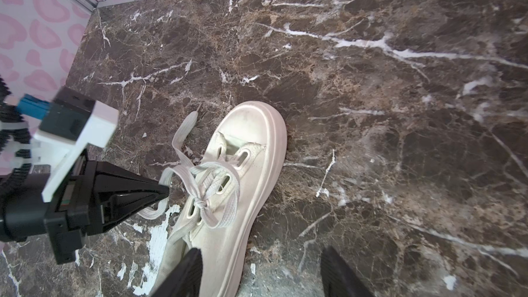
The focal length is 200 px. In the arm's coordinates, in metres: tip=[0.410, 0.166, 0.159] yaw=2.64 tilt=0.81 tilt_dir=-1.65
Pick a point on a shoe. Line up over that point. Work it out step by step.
Shoe: at (229, 184)
Going straight down, the gripper lands at: (309, 225)
Error right in the picture ≈ -0.071 m
Error up in the picture ≈ 0.041 m
Picture right, in the arm's axes = (cos(yaw), sin(yaw)) = (cos(2.64), sin(2.64)) = (-0.877, 0.481)
Picture up, in the arm's axes = (-sin(yaw), cos(yaw)) = (-0.481, -0.877)
Move = error right × picture right + error up × picture up = -0.071 × (-0.877, 0.481) + 0.041 × (-0.481, -0.877) = (0.043, -0.070) m
New position = tip + move = (0.410, 0.166) + (0.043, -0.070) = (0.453, 0.096) m
Distance to move = √(0.043² + (-0.070)²) = 0.082 m
Lined up before the move (within 0.02 m)? 0.082 ≥ 0.02, so no
